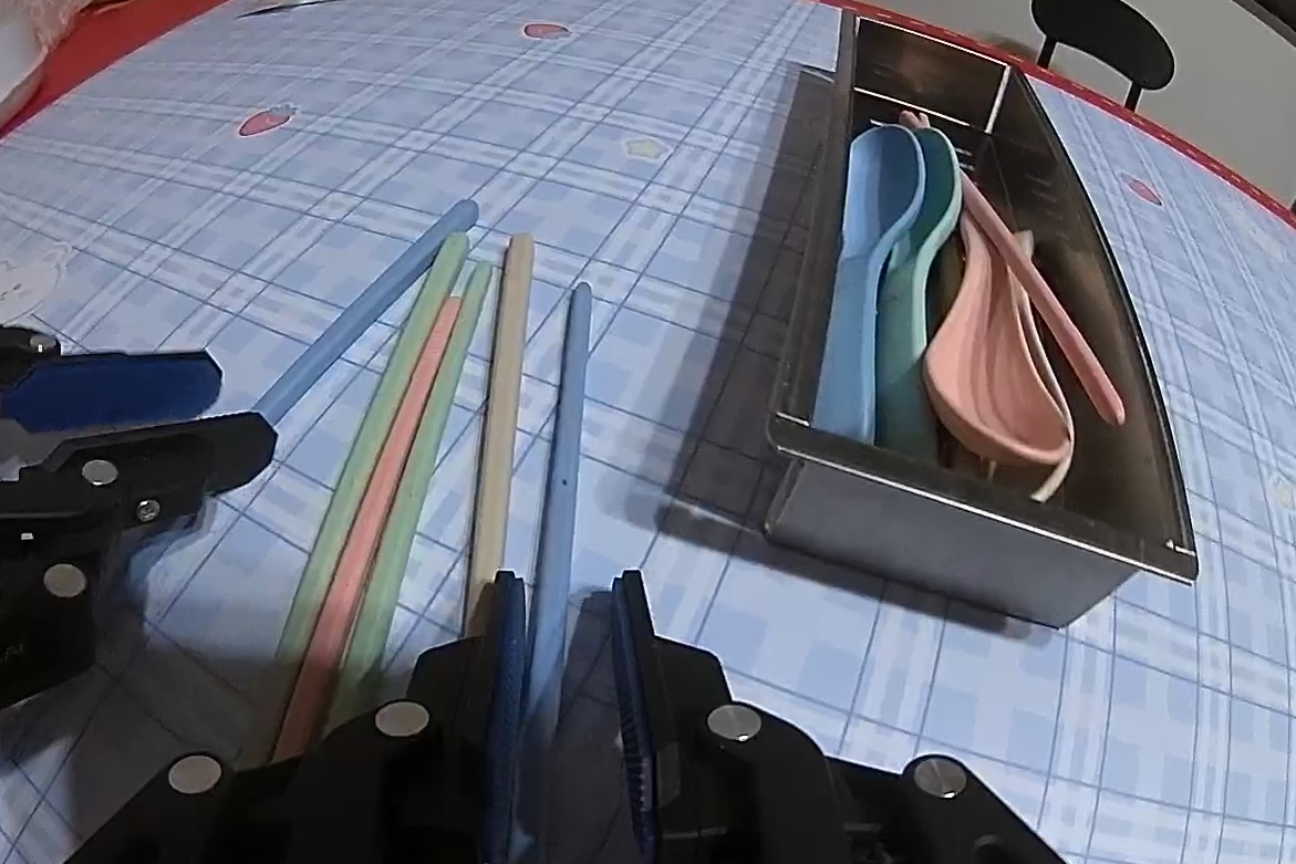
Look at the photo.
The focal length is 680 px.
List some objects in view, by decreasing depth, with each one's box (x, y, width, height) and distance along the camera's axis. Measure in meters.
1. blue spoon: [813, 125, 112, 319]; 0.209 m
2. pink spoon: [923, 212, 149, 257]; 0.144 m
3. teal spoon: [875, 127, 87, 337]; 0.142 m
4. green chopstick: [325, 262, 166, 467]; 0.130 m
5. pink chopstick: [962, 173, 164, 253]; 0.118 m
6. pink chopstick: [272, 295, 190, 466]; 0.118 m
7. metal tray: [765, 13, 432, 612]; 0.113 m

